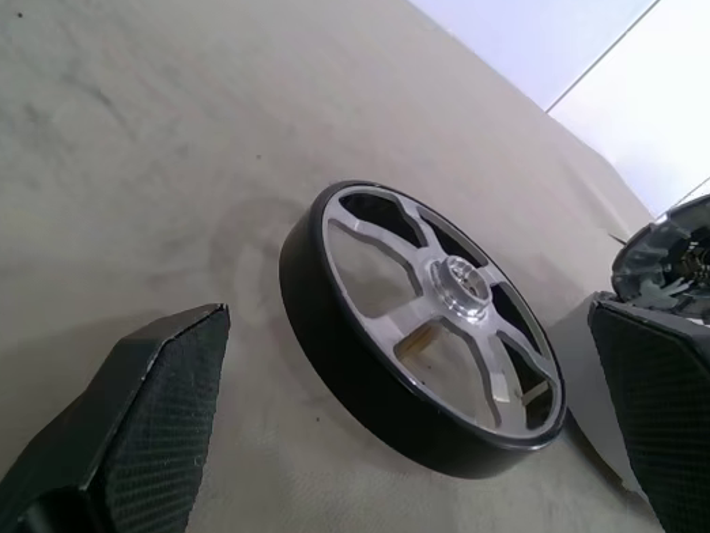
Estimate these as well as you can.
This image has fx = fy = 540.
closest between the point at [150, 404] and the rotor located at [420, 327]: The point at [150, 404]
